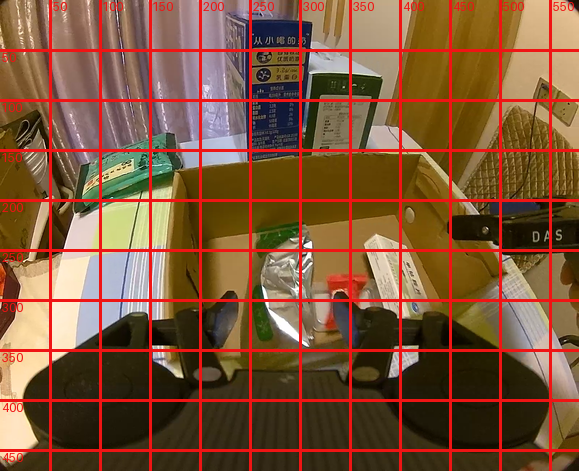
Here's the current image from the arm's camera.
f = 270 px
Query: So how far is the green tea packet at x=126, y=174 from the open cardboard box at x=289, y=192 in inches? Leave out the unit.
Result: 11.6
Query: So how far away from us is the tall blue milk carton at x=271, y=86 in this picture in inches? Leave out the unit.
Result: 13.3
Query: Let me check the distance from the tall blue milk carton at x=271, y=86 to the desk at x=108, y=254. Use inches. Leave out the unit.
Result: 13.7
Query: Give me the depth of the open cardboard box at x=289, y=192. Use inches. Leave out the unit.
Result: 13.6
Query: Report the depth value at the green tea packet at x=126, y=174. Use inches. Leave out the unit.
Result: 15.9
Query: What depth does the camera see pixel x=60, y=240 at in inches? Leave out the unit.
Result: 39.9
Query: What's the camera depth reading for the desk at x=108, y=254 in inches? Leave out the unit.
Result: 13.8
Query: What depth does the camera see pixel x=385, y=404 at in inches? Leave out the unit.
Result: 1.9
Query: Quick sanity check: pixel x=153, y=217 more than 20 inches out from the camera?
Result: No
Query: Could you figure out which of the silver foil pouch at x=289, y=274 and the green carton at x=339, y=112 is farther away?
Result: green carton
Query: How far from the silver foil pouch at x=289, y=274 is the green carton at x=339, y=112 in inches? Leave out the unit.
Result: 10.4
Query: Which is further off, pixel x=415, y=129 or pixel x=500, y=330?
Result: pixel x=415, y=129
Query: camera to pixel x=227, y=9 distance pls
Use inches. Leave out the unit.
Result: 35.9
